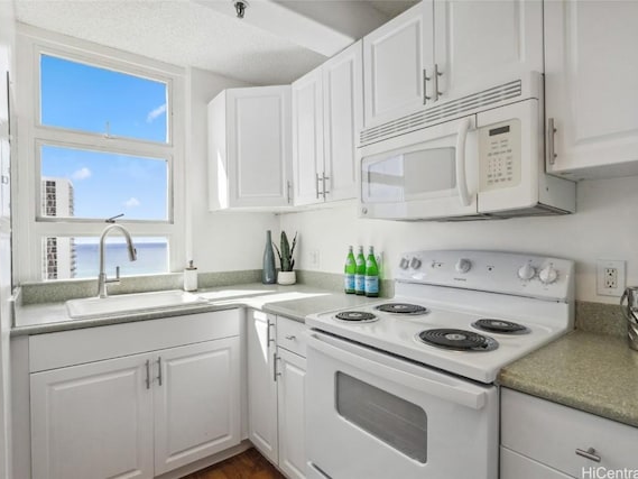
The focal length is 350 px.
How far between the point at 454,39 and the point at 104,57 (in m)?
2.11

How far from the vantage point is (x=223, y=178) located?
2369 millimetres

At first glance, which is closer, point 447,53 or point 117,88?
point 447,53

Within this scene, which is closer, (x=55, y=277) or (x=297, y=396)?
(x=297, y=396)

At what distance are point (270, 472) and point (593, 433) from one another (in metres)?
1.64

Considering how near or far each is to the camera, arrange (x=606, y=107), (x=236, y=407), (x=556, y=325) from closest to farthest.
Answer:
(x=606, y=107), (x=556, y=325), (x=236, y=407)

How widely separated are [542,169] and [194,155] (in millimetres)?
2165

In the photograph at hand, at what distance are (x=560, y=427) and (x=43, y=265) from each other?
8.14ft

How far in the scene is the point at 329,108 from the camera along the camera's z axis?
1.95 meters

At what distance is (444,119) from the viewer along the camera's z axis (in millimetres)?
1356

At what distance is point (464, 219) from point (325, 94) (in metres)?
1.02

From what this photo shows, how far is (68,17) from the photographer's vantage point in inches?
74.4

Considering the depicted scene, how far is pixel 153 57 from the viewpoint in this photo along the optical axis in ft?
7.71

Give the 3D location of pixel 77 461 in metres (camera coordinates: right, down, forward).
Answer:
(-1.06, 0.98, 1.54)

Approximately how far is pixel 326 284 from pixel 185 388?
3.50 feet

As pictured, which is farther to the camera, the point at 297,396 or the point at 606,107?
the point at 297,396

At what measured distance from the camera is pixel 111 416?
5.30 feet

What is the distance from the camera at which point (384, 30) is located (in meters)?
1.64

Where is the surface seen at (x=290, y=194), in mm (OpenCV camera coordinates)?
(-181, -288, 2252)

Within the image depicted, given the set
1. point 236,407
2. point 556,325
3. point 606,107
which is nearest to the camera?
point 606,107

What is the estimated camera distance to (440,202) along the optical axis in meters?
1.37

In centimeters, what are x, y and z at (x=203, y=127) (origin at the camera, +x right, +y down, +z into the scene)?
(-85, -82, 256)

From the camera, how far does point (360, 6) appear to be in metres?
1.86
